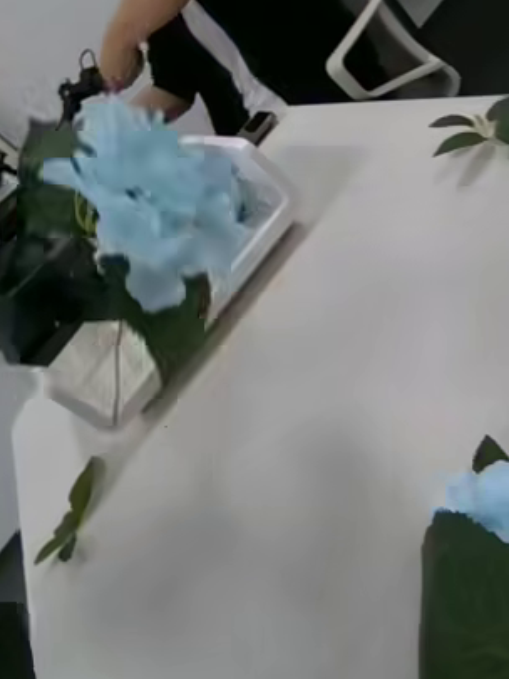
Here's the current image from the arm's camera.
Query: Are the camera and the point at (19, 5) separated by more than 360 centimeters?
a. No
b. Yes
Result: a. No
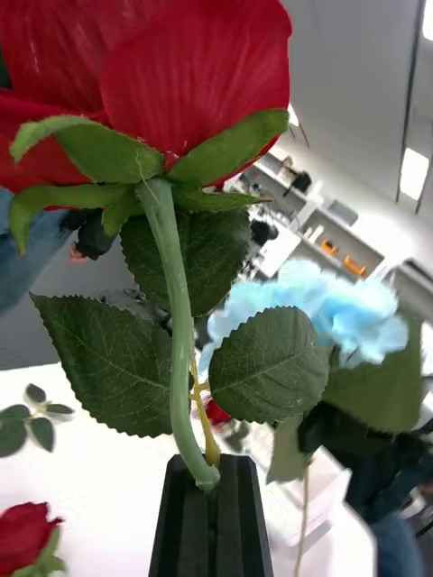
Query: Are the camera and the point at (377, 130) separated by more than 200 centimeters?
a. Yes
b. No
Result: a. Yes
